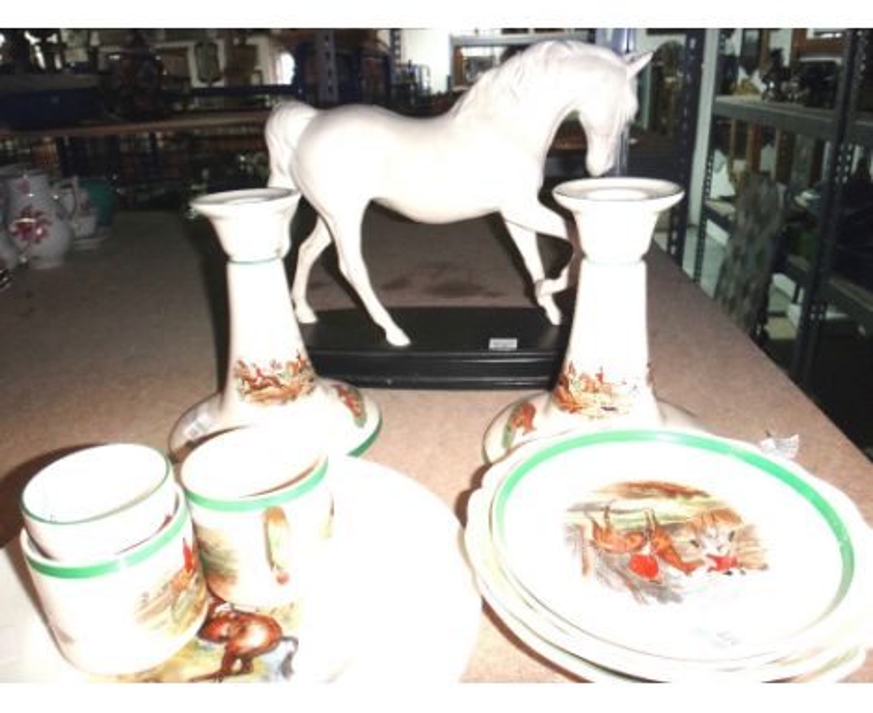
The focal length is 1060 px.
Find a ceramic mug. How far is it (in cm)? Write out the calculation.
Position in the image: (124, 600)
Opposite edges: (49, 622), (202, 575)
Size in pixels = √((202 - 49)² + (622 - 575)²) = 160 px
Real size ≈ 7.0 cm
Depth = focal length · real size / size in pixels = 1060 · 7.0 / 160 = 46.4 cm
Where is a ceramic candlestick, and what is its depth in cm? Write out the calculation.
Position in the image: (601, 323)
Opposite edges: (575, 428), (635, 178)
Size in pixels = √((635 - 575)² + (428 - 178)²) = 257 px
Real size ≈ 14.2 cm
Depth = focal length · real size / size in pixels = 1060 · 14.2 / 257 = 58.6 cm
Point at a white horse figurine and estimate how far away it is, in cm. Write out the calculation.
Position in the image: (452, 161)
Opposite edges: (314, 206), (635, 97)
Size in pixels = √((635 - 314)² + (206 - 97)²) = 339 px
Real size ≈ 21.3 cm
Depth = focal length · real size / size in pixels = 1060 · 21.3 / 339 = 66.6 cm
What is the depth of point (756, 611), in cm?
47.3
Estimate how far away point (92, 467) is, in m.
0.491
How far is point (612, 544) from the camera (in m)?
0.509
